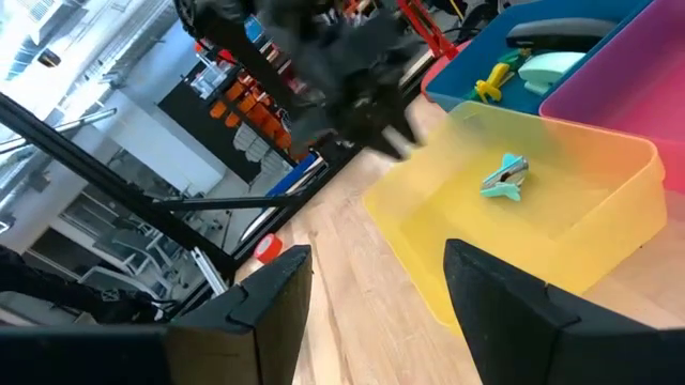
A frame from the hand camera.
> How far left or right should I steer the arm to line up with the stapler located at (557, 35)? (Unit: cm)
23.9 cm right to line up with the stapler located at (557, 35).
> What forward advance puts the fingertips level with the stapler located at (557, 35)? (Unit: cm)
I'd say 34.7 cm.
